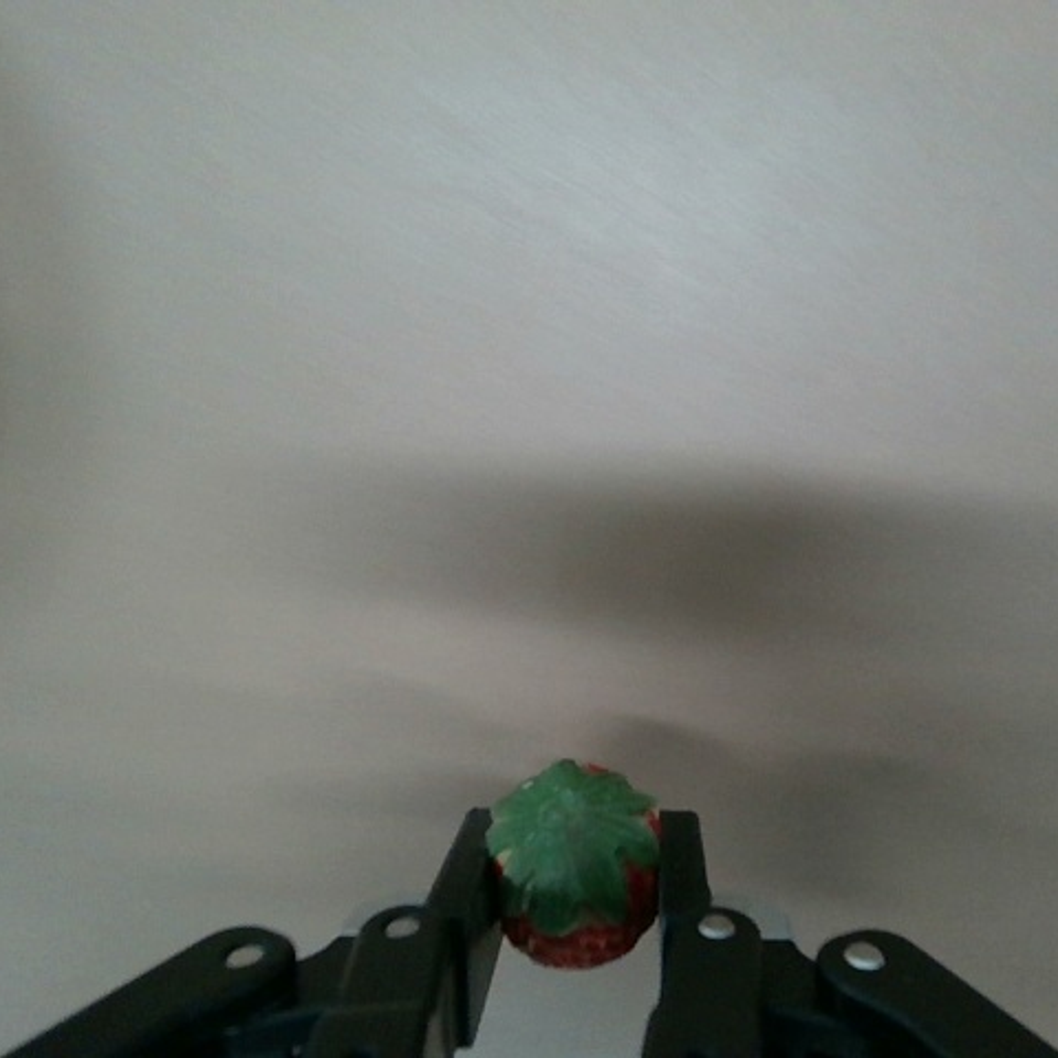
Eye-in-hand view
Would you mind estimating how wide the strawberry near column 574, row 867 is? Just about 26 mm.
